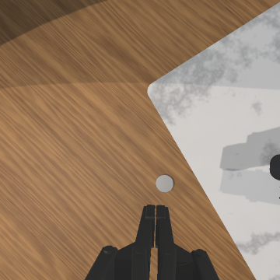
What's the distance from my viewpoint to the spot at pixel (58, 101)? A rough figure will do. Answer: 28 cm.
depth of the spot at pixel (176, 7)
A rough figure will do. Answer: 24 cm.
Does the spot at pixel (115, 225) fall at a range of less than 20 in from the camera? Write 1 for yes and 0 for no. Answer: 1
